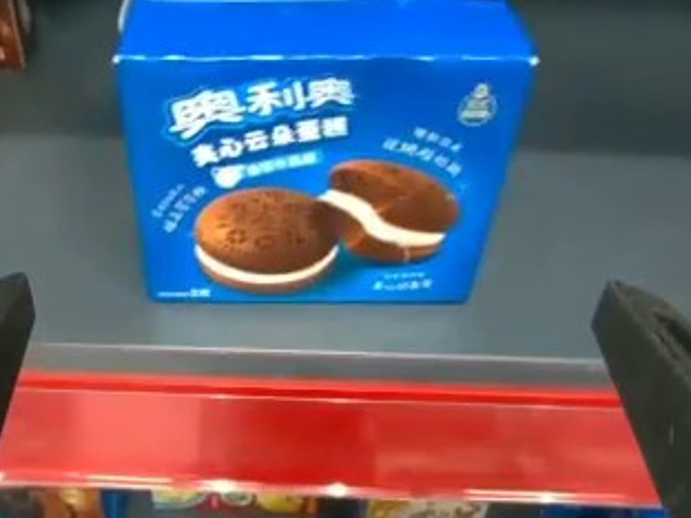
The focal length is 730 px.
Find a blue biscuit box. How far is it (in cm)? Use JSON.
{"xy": [324, 65], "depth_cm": 19.1}
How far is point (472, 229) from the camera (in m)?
0.228
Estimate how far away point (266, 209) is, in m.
0.224
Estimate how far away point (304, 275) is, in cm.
24.2
